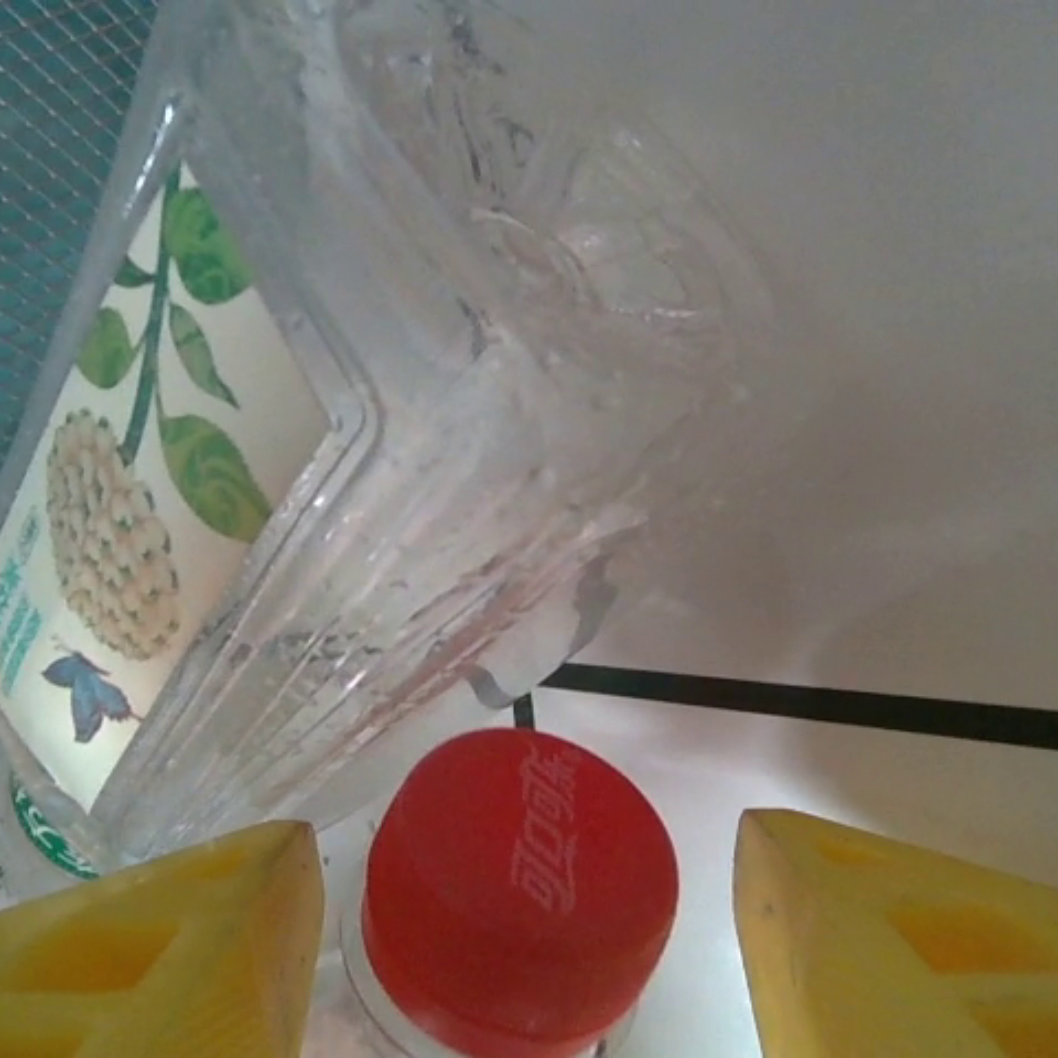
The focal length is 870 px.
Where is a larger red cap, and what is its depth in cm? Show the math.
Position in the image: (521, 865)
Endpoints: (379, 829), (653, 966)
Size in the image = sqrt((653 - 379)^2 + (966 - 829)^2) = 306 px
Physical size ≈ 2.8 cm
Distance from the camera = focal length * physical size / size in the image = 870 * 2.8 / 306 = 8.0 cm
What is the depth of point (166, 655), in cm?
7.9
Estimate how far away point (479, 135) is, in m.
0.118
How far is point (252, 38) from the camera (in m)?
0.060
